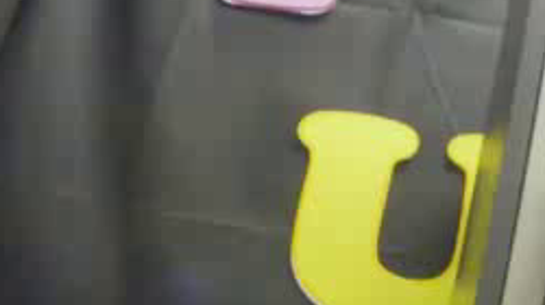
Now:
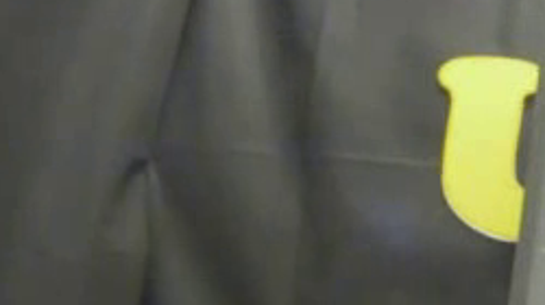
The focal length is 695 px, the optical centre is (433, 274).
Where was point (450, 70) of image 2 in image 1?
[311, 124]
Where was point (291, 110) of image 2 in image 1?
[116, 149]
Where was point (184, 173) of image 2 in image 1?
out of view
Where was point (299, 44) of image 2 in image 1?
[137, 73]
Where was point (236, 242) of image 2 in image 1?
[37, 304]
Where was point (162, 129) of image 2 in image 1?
out of view
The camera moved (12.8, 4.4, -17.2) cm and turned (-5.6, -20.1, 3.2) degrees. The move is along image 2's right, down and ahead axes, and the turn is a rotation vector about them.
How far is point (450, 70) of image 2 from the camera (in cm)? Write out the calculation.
Same point in image 1: (311, 124)
Lens distortion: too large to triangulate
Depth ≈ 120.1 cm
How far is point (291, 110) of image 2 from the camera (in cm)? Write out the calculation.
Same point in image 1: (116, 149)
Lens distortion: too large to triangulate
Depth ≈ 128.3 cm
